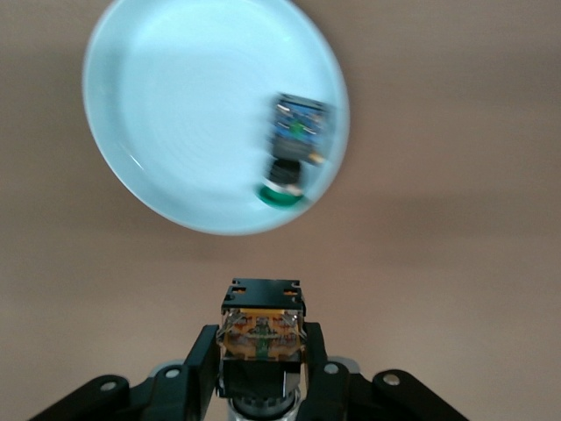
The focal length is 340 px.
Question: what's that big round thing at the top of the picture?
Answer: it's a pale blue plate with a small electronic-looking part on it.

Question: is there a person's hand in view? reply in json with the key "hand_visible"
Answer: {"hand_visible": false}

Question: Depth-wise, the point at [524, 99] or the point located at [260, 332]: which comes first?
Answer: point located at [260, 332]

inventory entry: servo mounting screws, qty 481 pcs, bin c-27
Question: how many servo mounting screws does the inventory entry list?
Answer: 481 pcs

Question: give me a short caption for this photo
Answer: robot gripper facing a plate

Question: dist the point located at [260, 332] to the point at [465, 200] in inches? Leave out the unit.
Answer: 8.8

